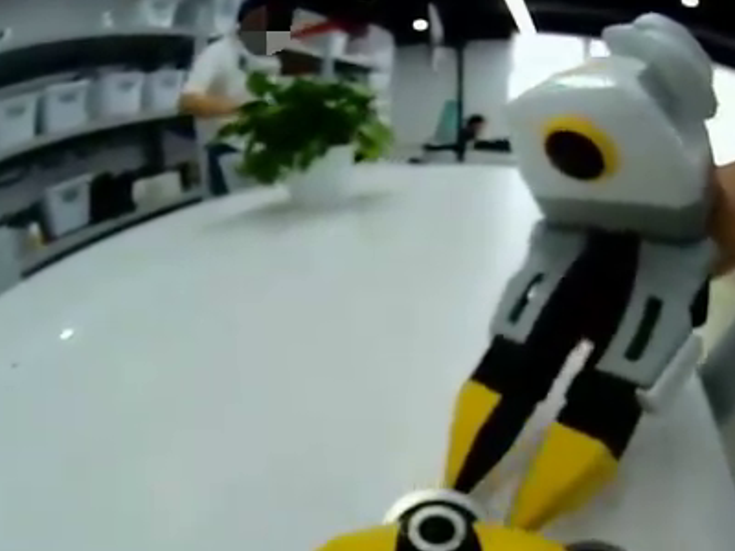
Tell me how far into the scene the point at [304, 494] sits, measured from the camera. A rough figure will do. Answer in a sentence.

The point at [304, 494] lies at roughly 15 centimetres from the camera.

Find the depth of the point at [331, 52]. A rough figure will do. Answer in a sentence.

The depth at the point at [331, 52] is 312 centimetres.

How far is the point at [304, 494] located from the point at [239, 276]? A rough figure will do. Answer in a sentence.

The distance of the point at [304, 494] from the point at [239, 276] is about 33 centimetres.

